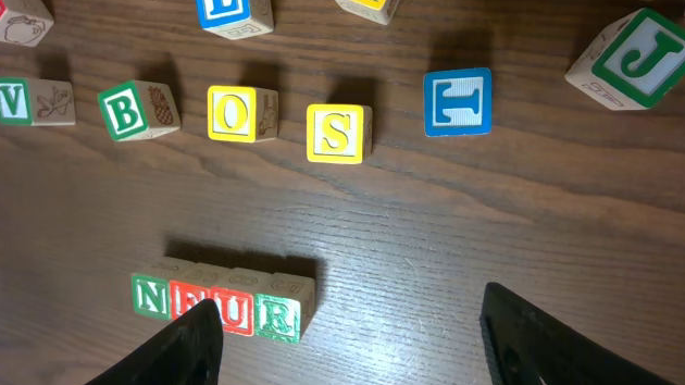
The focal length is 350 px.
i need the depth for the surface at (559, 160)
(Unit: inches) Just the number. 7.4
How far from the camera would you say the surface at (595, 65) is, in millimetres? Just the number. 149
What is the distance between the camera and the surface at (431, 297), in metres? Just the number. 0.220
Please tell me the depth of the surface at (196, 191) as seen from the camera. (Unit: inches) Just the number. 9.6
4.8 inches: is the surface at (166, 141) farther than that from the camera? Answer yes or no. yes
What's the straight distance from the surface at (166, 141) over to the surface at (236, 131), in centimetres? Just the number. 7.8
